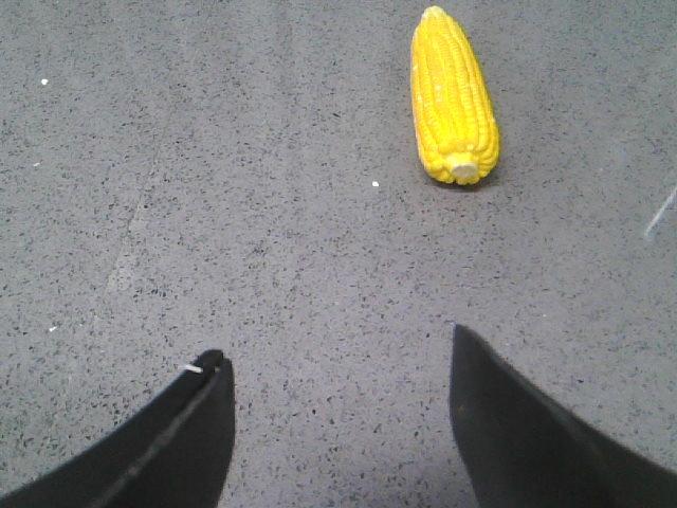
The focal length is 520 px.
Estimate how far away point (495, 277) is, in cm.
31.1
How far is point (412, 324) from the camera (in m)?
0.29
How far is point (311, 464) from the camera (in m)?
0.25
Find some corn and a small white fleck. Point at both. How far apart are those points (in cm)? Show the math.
Corn: pixel (454, 95), depth ~ 33.9 cm
Small white fleck: pixel (376, 184), depth ~ 35.4 cm
Difference across the image ~ 7.5 cm
Depth difference = 35.4 - 33.9 = 1.5 cm
Distance = sqrt(difference across the image**2 + depth difference**2) = sqrt(7.5**2 + 1.5**2) = 7.6 cm
